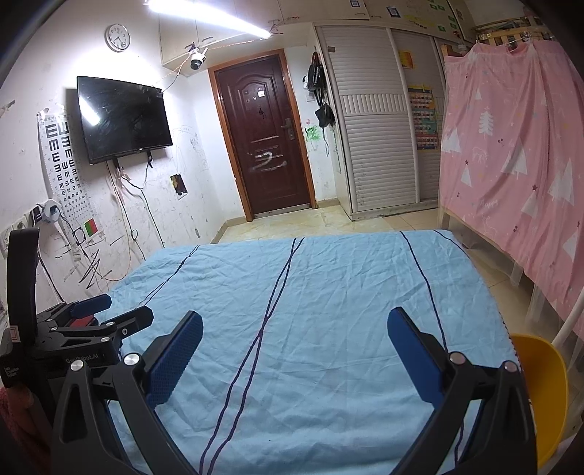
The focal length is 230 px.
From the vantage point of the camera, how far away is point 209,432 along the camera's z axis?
11.3 centimetres

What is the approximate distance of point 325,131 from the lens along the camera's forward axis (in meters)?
2.198

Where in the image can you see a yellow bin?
(539, 386)

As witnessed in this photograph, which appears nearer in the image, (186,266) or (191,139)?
(186,266)

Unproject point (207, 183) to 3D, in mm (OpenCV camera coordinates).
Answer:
(-990, -760, 2392)

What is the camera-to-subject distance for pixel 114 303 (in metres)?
0.286

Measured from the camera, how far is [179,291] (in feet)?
0.961

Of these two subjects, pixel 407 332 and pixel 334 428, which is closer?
pixel 407 332

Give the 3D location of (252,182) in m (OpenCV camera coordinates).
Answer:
(-0.499, -0.819, 2.630)

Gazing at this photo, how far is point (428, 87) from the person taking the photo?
60.48 inches

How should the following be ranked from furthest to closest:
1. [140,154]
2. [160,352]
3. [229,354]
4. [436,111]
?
[436,111] → [140,154] → [229,354] → [160,352]

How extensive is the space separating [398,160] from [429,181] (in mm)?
478

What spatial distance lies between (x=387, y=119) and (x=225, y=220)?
2246 mm

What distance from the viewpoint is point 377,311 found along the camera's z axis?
196 millimetres

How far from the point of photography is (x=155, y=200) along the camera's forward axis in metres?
1.382

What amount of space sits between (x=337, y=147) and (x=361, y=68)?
856 millimetres

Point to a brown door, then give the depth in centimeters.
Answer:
[266,145], 243.1 centimeters

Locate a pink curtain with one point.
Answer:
(511, 189)

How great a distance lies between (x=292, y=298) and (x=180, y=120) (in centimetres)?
234.9

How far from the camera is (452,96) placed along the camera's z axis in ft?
3.444
